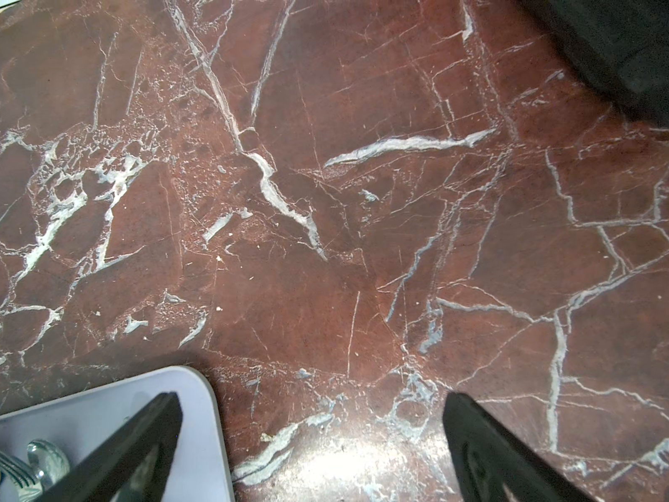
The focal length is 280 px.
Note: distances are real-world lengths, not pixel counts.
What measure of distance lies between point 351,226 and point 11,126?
40.2 centimetres

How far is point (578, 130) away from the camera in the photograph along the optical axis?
217mm

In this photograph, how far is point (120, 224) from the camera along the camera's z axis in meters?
0.254

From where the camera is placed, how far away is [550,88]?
22.3 cm

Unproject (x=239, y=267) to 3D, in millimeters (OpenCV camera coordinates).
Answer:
(-82, 13, 235)

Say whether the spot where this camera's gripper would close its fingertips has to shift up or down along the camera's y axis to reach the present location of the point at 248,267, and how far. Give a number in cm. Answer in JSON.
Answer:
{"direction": "up", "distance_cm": 3.7}

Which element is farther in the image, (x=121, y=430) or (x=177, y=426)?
(x=177, y=426)

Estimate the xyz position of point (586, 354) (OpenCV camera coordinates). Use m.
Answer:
(0.163, 0.063, 0.201)

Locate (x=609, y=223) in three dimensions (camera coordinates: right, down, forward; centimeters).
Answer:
(18.5, -1.8, 20.8)

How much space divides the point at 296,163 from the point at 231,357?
0.161 m

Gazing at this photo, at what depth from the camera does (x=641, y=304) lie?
201 mm

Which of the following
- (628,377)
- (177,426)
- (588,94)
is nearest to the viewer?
(177,426)

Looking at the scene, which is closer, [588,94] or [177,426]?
[177,426]

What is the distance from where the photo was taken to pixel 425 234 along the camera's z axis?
0.221m

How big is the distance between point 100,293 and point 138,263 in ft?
0.154

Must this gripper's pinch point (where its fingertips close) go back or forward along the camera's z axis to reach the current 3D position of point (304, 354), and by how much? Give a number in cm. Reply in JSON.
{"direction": "forward", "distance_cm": 12.5}

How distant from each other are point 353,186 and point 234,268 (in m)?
0.119

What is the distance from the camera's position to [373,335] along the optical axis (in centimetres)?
21.7

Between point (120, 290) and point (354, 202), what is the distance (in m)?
0.228

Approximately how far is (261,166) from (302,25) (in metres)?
0.129

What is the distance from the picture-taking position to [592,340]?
20.1cm

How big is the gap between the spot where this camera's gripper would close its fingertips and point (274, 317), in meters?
0.137

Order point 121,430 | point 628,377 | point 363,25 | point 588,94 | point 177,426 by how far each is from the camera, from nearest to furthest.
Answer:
1. point 121,430
2. point 177,426
3. point 628,377
4. point 588,94
5. point 363,25

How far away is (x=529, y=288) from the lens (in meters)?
0.209

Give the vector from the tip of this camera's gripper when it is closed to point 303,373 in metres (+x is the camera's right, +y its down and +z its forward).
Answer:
(-0.017, 0.039, 0.123)

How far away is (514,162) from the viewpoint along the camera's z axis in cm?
22.0
